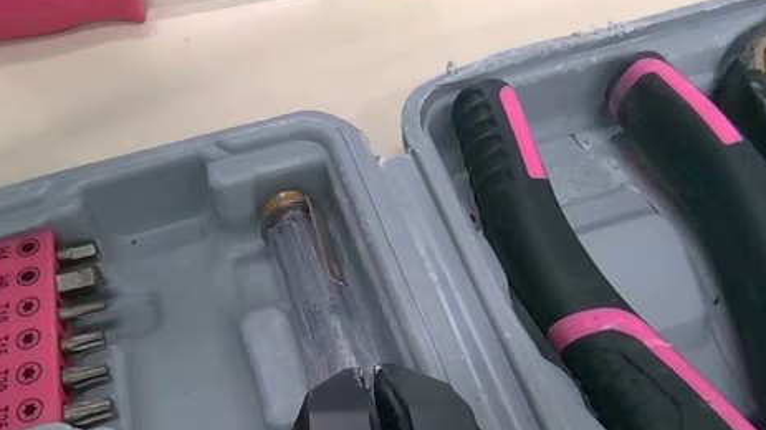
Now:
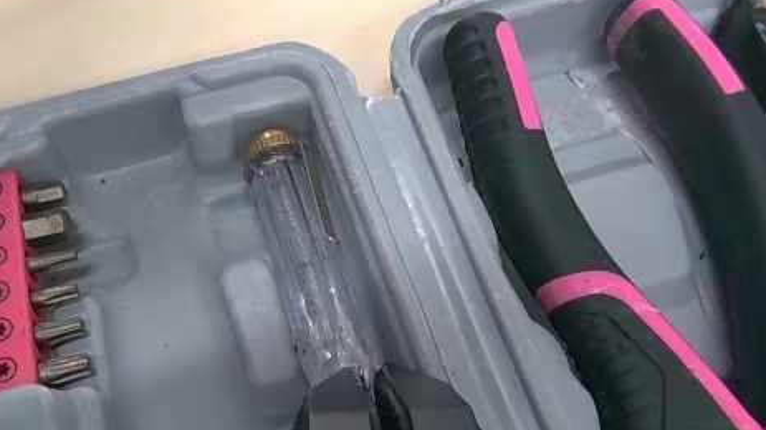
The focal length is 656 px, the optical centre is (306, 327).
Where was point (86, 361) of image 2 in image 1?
[110, 403]
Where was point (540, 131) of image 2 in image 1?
[544, 180]
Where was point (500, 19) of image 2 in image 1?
[503, 84]
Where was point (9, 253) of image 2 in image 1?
[42, 303]
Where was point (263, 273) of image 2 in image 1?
[282, 321]
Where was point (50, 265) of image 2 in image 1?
[80, 315]
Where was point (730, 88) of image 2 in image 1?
[728, 139]
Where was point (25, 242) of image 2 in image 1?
[58, 293]
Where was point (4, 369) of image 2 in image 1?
[30, 409]
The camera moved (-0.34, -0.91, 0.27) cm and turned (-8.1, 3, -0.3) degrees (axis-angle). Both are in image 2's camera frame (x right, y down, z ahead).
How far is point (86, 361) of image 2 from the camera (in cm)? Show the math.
Match in image 1: (110, 403)
Lens distortion: small
Corrected for the turn = (110, 403) rotated by (8.1, -3, 0.3) degrees = (73, 309)
Shift in y = 309 − 361 = -52 px
Pixels from centre = 309 − 327 = -18 px
Depth = (focal length × move down − pixels from centre × move ahead) / shift = (656 × (-0.91) − (-18) × 0.27) / (-52) = (-596.96 − (-4.86)) / (-52) = -592.1 / (-52) = 11.4 cm
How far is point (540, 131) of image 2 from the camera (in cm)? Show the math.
Match in image 1: (544, 180)
Lens distortion: small
Corrected for the turn = (544, 180) rotated by (8.1, -3, 0.3) degrees = (516, 84)
Shift in y = 84 − 131 = -47 px
Pixels from centre = 84 − 327 = -243 px
Depth = (focal length × move down − pixels from centre × move ahead) / shift = (656 × (-0.91) − (-243) × 0.27) / (-47) = (-596.96 − (-65.61)) / (-47) = -531.35 / (-47) = 11.3 cm
